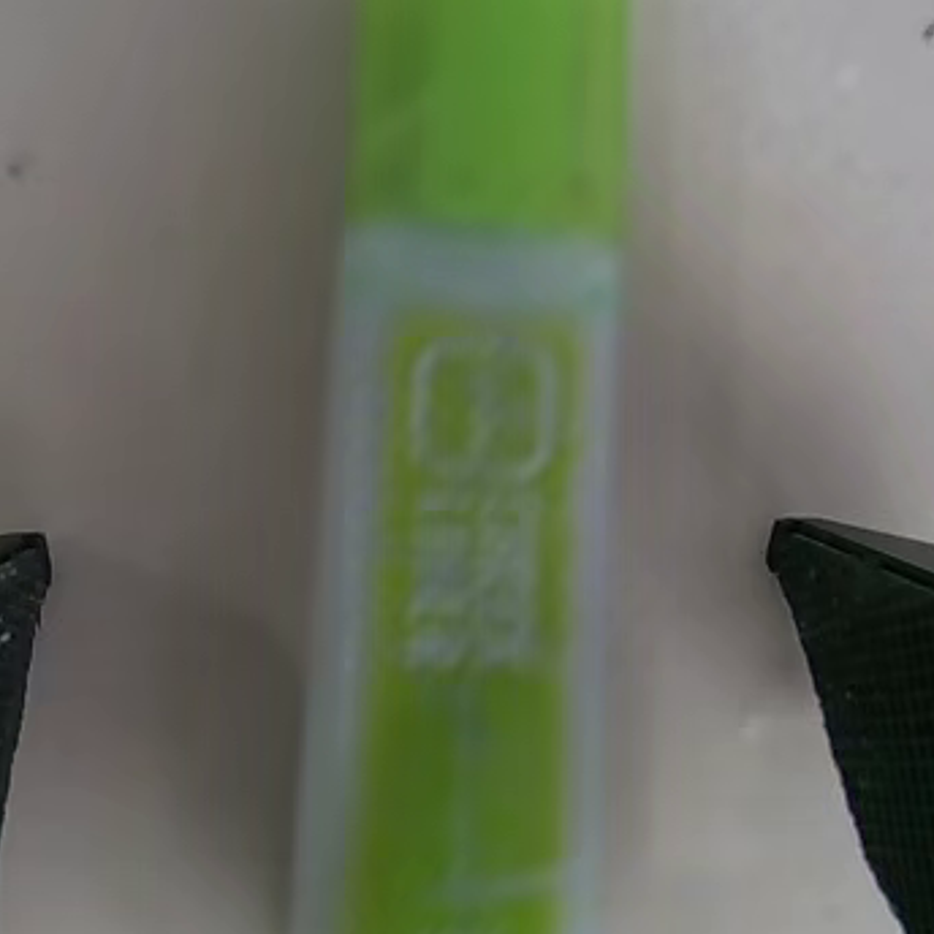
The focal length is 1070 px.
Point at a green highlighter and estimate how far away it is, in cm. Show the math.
Location: (468, 498)
Endpoints: (327, 493), (603, 512)
Apparent size = sqrt((603 - 327)^2 + (512 - 493)^2) = 277 px
True size ≈ 2.3 cm
Depth = focal length * true size / apparent size = 1070 * 2.3 / 277 = 8.9 cm
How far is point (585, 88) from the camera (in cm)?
9.1
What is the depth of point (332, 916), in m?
0.087
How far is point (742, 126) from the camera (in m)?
0.108
